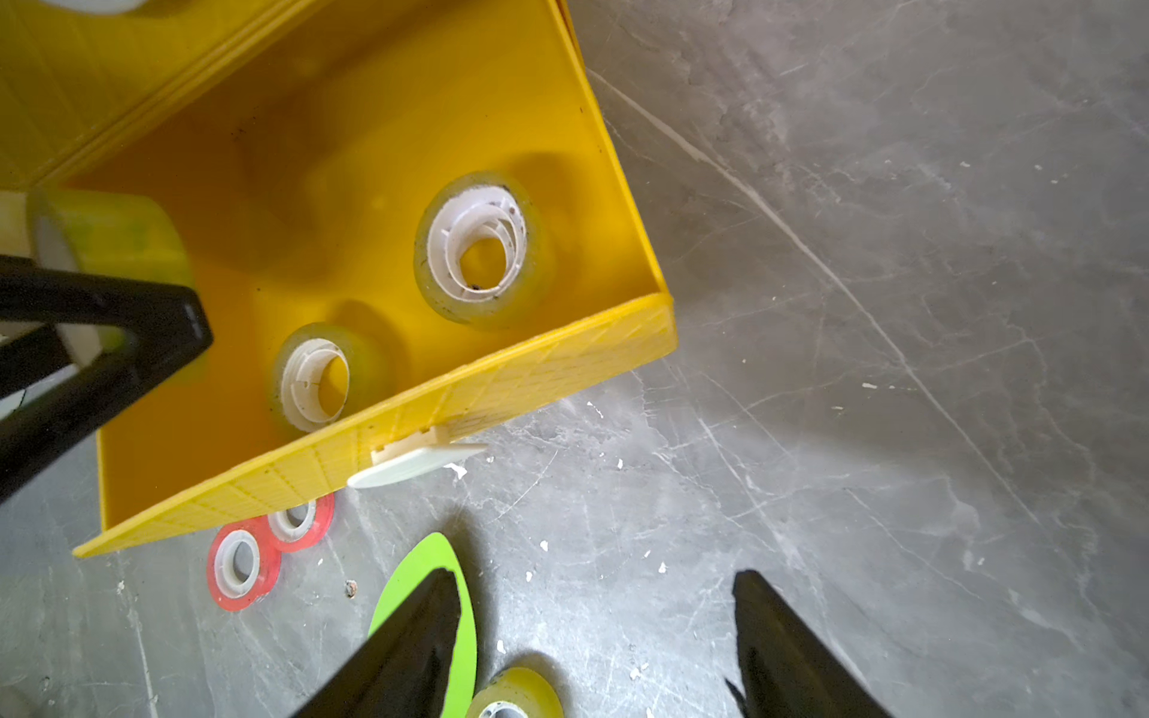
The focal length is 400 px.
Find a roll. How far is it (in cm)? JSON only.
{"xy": [480, 207], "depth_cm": 14.7}
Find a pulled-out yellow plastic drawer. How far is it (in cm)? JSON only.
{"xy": [297, 166], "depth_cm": 19.9}
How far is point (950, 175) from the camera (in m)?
0.20
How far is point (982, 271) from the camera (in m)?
0.19
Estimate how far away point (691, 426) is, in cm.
21.3
